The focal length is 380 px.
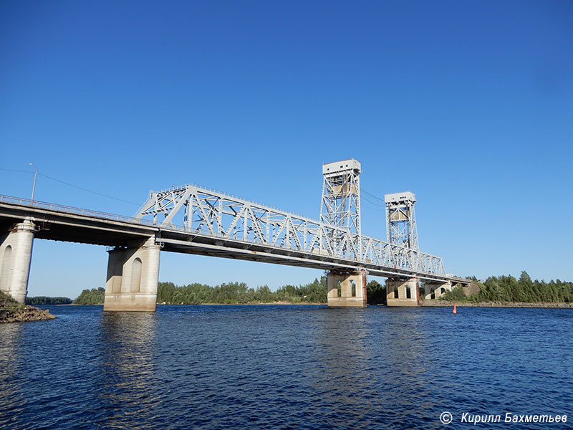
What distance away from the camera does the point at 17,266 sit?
44031 millimetres

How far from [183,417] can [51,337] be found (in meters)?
23.1

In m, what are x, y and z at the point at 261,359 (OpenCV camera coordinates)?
(-1.45, 8.49, 22.36)

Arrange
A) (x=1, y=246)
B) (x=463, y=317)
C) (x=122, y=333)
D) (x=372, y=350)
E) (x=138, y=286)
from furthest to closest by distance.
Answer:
(x=463, y=317), (x=138, y=286), (x=1, y=246), (x=122, y=333), (x=372, y=350)

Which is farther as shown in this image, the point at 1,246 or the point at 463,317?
the point at 463,317

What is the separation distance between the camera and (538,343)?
32.4 meters

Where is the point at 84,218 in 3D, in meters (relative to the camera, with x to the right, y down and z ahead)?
(-26.90, 0.52, 50.53)

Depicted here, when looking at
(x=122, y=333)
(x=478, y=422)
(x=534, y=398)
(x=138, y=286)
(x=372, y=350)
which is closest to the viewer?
(x=478, y=422)

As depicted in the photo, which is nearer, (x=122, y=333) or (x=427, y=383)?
(x=427, y=383)

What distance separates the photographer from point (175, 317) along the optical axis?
59.5m

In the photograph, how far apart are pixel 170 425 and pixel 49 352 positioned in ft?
50.4

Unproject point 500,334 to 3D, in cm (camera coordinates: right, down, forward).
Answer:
(2220, 1238, 3947)

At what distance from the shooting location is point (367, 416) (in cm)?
1275

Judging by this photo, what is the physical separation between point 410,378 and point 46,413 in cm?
1509

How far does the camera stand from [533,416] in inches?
536

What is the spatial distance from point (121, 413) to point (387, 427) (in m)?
8.65

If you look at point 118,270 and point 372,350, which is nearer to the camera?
point 372,350

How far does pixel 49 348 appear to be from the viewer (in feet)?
79.5

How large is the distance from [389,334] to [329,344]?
10515 mm

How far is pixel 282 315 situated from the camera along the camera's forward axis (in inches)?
2692

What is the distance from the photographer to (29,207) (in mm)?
45625

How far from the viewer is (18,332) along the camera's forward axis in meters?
31.6

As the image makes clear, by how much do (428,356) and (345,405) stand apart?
42.6 ft
